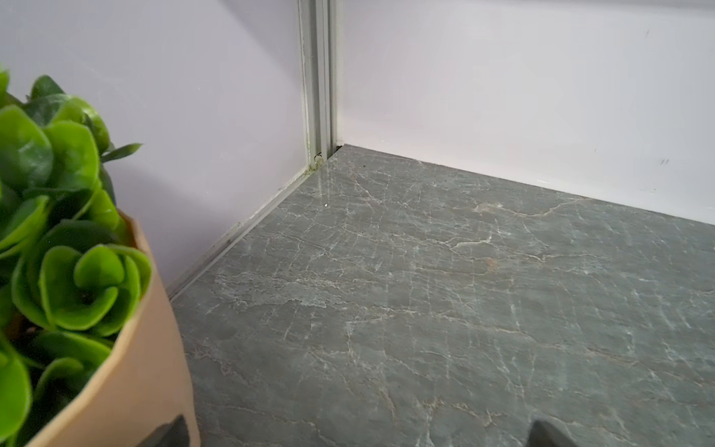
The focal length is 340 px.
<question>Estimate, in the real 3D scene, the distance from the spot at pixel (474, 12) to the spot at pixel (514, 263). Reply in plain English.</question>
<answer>It comes to 9.9 inches.</answer>
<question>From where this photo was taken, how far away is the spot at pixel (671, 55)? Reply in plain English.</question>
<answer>I'd say 13.3 inches.</answer>
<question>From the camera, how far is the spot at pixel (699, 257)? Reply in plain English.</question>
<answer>12.5 inches or so.</answer>
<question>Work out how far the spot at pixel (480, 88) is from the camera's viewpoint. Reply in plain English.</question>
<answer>I'd estimate 16.1 inches.</answer>
